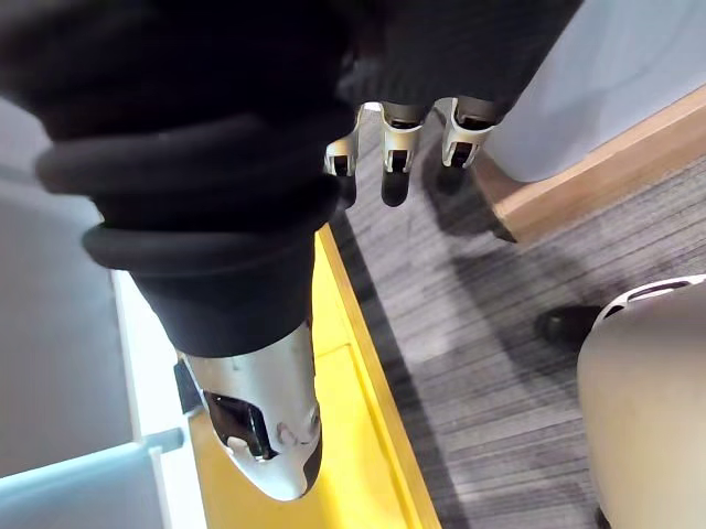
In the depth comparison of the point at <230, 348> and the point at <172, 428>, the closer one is the point at <230, 348>.
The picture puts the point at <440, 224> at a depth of 0.665 m.
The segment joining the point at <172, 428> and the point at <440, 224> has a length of 0.974 m.
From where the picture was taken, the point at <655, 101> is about 0.298 m away.
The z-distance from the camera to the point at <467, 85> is 0.078 m.
